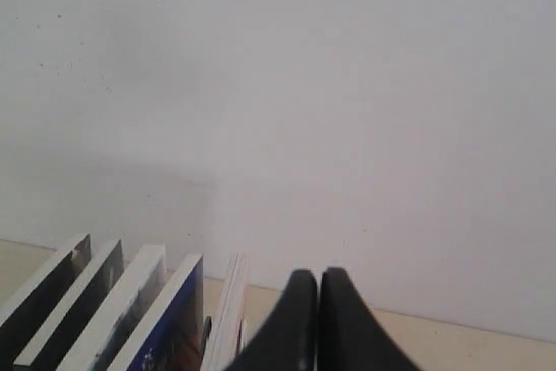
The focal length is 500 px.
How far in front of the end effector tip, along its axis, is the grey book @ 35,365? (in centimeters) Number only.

14

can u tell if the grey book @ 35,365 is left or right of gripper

left

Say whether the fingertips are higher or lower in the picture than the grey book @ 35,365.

higher

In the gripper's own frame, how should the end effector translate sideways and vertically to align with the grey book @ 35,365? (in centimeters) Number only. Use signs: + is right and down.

[-17, 14]

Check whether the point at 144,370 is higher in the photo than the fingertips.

no

